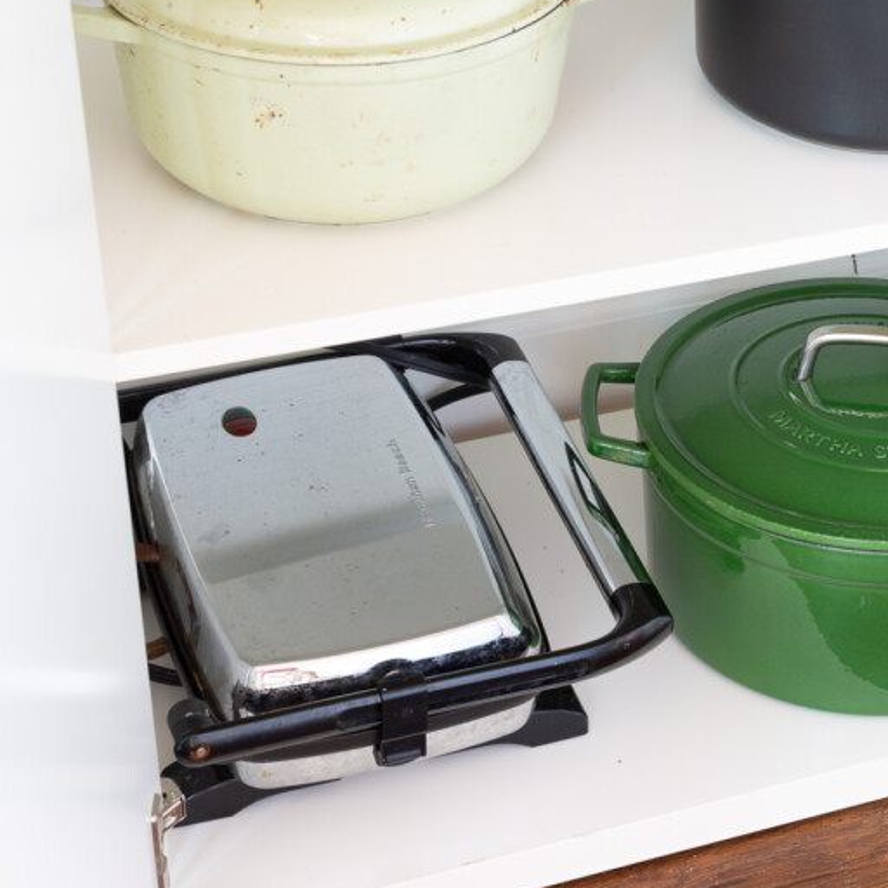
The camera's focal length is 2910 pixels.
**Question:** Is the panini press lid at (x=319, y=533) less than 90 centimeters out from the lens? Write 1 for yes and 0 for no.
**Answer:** 0

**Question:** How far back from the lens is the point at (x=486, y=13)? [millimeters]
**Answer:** Depth: 1510 millimeters.

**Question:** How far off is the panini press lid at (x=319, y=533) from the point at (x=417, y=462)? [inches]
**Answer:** It's about 3.3 inches.

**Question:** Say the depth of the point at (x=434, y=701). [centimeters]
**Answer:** Roughly 161.0 centimeters from the viewpoint.

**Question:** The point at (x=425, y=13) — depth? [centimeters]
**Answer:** About 149.4 centimeters from the camera.

